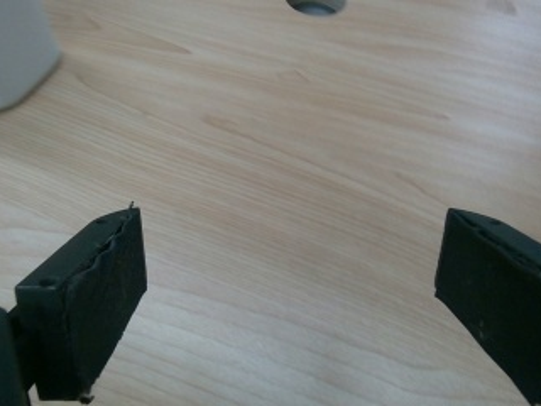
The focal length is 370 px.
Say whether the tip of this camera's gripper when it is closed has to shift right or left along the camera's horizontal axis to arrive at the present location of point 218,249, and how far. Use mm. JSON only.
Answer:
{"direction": "left", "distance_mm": 30}

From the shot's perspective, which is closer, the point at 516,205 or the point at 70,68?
the point at 516,205

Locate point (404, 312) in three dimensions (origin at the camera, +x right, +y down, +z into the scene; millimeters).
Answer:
(61, 49, 167)

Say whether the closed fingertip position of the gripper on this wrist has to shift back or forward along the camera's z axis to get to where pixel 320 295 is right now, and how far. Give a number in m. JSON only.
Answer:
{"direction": "forward", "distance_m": 0.056}

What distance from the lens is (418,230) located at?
0.191m

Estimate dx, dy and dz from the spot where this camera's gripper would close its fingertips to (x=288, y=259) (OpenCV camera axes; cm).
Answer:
(0.3, 1.9, 6.3)

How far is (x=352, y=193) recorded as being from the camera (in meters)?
0.199

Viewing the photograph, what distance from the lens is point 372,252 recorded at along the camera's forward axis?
0.596 feet

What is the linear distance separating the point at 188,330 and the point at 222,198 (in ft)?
0.223

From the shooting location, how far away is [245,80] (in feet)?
0.790

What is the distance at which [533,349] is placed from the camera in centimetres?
6.9

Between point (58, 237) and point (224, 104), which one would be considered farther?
point (224, 104)

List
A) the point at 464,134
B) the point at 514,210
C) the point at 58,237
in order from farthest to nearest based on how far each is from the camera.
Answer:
the point at 464,134 → the point at 514,210 → the point at 58,237

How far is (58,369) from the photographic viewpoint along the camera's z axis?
2.45 inches

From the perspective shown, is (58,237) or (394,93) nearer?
(58,237)

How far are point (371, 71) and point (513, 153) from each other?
10.2 cm

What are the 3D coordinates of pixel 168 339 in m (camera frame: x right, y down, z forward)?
(-0.043, 0.057, 0.153)

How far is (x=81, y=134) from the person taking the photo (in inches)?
8.15

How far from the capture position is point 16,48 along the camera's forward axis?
0.655ft

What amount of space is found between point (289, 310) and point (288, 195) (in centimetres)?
6.1

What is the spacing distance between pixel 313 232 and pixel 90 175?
12.2 centimetres

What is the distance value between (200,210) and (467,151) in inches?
6.36

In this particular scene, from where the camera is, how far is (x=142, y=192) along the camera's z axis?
190 mm

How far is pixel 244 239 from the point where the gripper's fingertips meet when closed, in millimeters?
70

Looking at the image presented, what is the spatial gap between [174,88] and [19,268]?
0.442 ft

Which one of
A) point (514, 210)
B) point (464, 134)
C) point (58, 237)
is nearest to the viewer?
point (58, 237)

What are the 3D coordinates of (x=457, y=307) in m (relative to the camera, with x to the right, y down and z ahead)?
(0.046, 0.026, 0.091)
